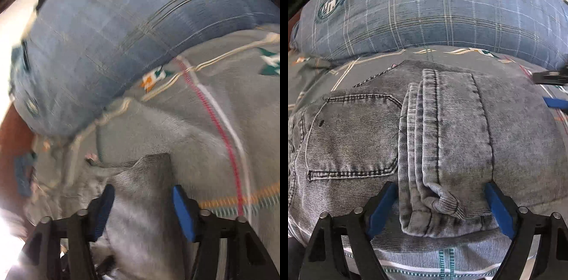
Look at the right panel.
Between the spot at (512, 132) and the spot at (496, 204), the one lying at greater depth is the spot at (512, 132).
Between the grey denim pants seen at (440, 133) and the spot at (492, 206), the one lying at greater depth is the grey denim pants seen at (440, 133).
Between the spot at (496, 130) and the spot at (489, 103), the one lying at greater depth is the spot at (489, 103).
Looking through the camera, the spot at (357, 149) is about 14 centimeters away.
From where the picture was taken, the spot at (386, 152) is about 14 centimeters away.
